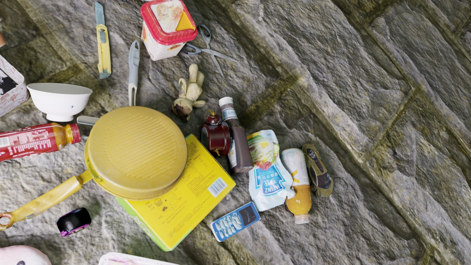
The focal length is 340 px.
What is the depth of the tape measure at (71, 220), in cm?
63.1
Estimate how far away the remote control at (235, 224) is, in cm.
78.7
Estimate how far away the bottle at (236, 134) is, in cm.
83.7
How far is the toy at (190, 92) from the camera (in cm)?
84.4
